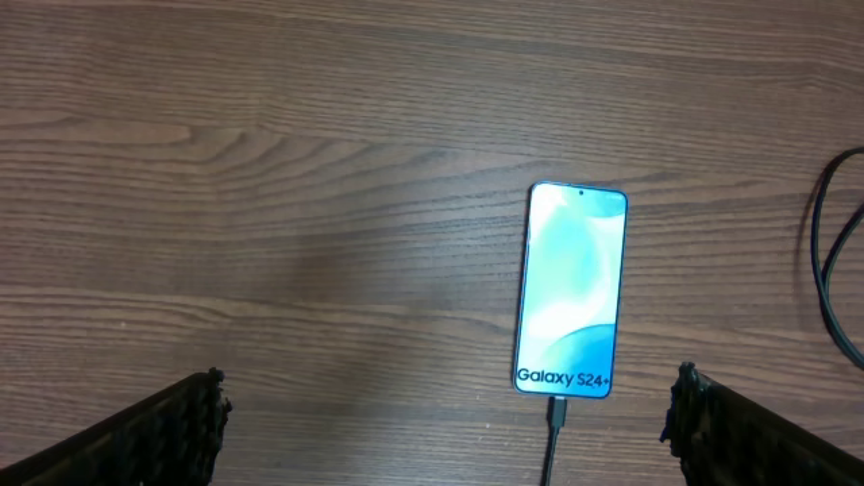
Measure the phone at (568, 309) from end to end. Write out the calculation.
Actual size ≈ 15.6 cm
Opposite edges: (561, 394), (579, 186)
Size in pixels = √((579 − 561)² + (394 − 186)²) = 209 px
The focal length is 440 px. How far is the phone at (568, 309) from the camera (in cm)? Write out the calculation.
Distance = focal length × actual size / size in pixels = 440 × 15.6 / 209 = 32.8 cm
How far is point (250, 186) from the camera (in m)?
0.318
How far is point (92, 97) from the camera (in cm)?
31.2
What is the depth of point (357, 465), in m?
0.319
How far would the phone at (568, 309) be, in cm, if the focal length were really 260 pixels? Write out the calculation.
Distance = focal length × actual size / size in pixels = 260 × 15.6 / 209 = 19.4 cm
